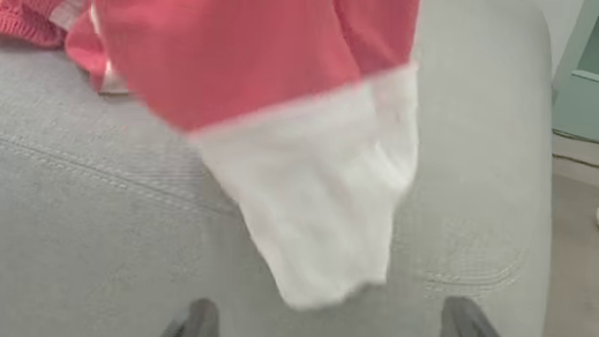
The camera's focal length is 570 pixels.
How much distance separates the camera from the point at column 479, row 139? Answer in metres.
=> 0.465
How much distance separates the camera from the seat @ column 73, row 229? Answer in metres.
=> 0.407
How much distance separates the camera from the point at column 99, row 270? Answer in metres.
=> 0.407
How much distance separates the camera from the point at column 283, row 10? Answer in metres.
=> 0.232
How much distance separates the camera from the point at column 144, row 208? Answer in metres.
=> 0.390
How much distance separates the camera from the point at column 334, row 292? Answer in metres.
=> 0.285
